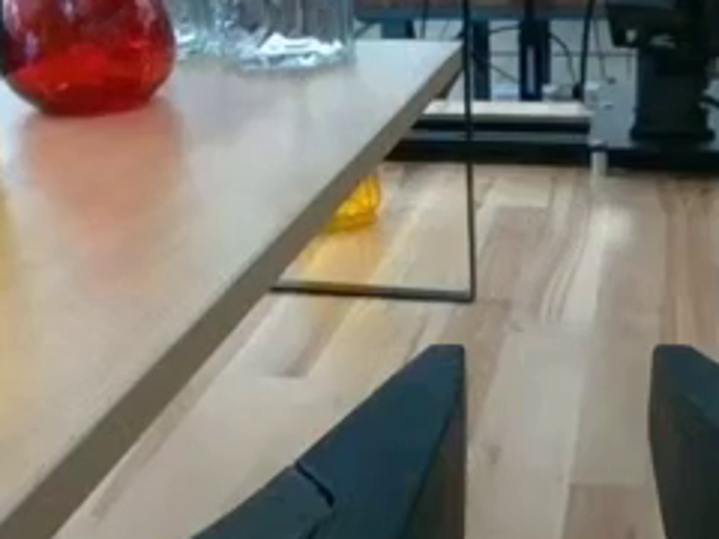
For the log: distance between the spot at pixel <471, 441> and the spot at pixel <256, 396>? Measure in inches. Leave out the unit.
4.4
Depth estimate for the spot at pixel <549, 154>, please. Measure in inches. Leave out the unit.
29.8
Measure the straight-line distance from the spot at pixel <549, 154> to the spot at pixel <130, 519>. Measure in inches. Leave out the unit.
18.6
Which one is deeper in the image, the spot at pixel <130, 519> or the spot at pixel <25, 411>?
spot at pixel <130, 519>
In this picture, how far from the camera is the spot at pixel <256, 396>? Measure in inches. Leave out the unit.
18.7
